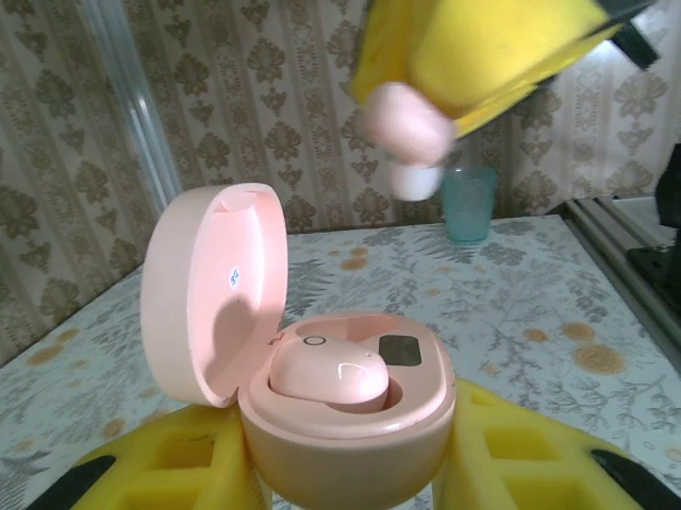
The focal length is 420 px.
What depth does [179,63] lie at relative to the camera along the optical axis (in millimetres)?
715

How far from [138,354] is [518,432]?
19.50 inches

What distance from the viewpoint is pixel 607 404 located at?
31.0cm

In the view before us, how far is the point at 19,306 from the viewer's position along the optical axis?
1.771ft

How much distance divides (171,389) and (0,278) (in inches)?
24.09

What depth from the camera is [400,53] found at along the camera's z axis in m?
0.100

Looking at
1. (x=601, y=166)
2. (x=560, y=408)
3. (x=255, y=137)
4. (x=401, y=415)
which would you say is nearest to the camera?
(x=401, y=415)

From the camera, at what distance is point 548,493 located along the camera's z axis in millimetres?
55

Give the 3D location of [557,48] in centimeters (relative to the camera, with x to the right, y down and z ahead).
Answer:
(4.2, -4.1, 8.1)

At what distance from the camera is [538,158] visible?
670mm

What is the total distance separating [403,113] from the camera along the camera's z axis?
90mm

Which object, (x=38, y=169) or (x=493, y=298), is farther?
(x=38, y=169)

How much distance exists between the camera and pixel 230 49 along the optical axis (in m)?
0.690

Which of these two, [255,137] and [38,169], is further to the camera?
[255,137]

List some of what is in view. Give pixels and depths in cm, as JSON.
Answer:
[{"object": "small white sticker", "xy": [232, 278], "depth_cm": 8.9}]

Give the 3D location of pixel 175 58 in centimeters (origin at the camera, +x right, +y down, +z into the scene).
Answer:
(-29.3, -34.2, 71.3)

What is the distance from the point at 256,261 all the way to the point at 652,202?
2.370 feet

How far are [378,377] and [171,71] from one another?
802 millimetres
